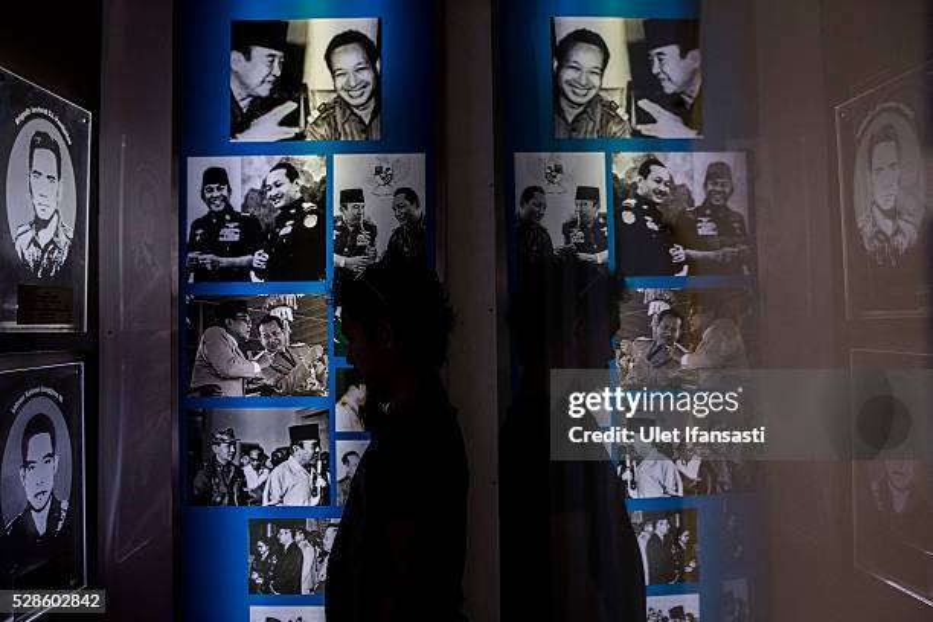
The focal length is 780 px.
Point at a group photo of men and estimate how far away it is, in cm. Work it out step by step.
Location: (305, 80)
Edges: (230, 81), (380, 78)
Apparent size = √((380 - 230)² + (81 - 78)²) = 150 px
True size ≈ 40.0 cm
Depth = focal length · true size / apparent size = 780 · 40.0 / 150 = 208.0 cm
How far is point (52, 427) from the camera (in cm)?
202.5
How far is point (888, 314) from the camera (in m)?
2.16
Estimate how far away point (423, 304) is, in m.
2.06
